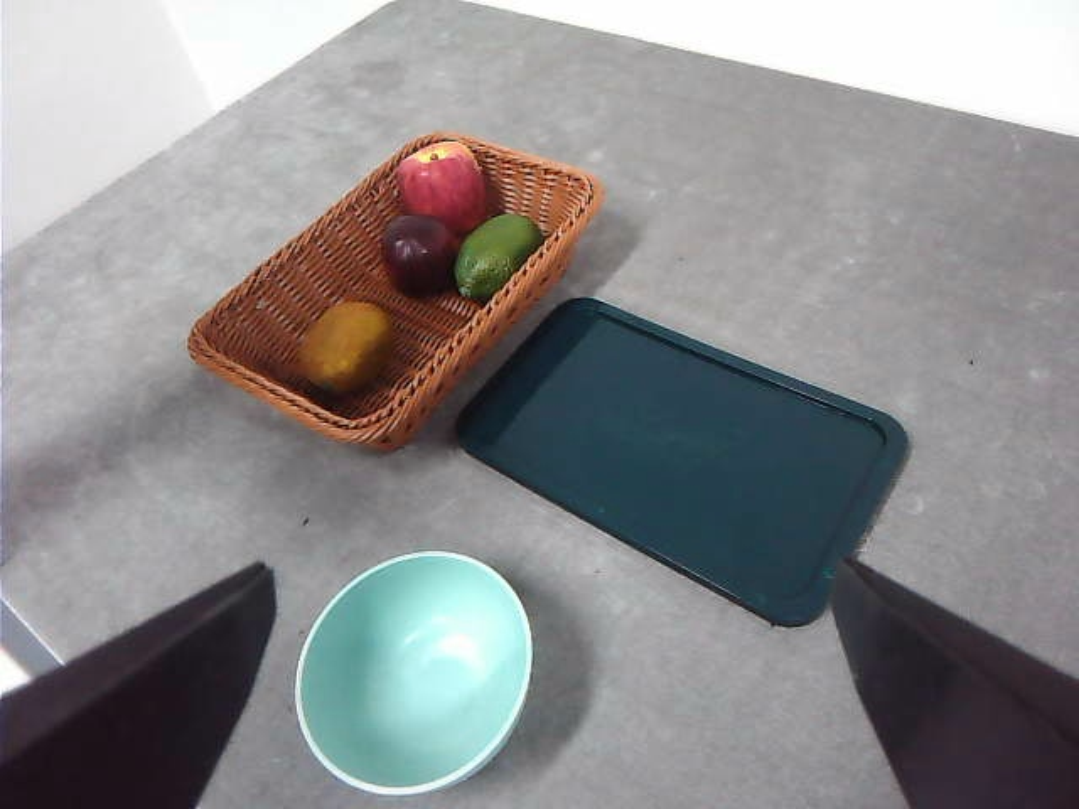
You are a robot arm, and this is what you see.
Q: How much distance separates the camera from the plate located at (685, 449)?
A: 19.6 in.
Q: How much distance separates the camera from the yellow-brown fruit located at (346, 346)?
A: 20.8 in.
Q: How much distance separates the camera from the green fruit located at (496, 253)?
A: 21.9 in.
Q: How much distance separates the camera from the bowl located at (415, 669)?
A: 16.8 in.
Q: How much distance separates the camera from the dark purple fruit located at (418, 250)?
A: 22.3 in.
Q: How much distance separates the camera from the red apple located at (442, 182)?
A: 23.4 in.
